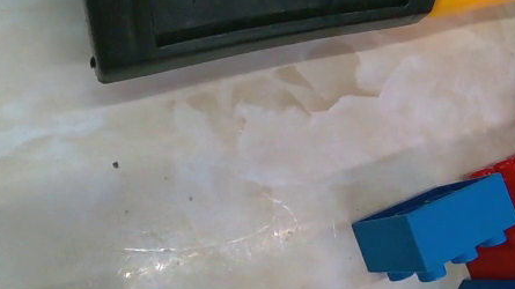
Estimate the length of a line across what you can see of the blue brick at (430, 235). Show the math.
True size ≈ 5.7 cm
Edges: (366, 263), (512, 201)
Apparent size = √((512 - 366)² + (263 - 201)²) = 159 px
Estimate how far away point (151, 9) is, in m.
0.11
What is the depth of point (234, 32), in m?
0.13
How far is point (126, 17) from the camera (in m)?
0.11
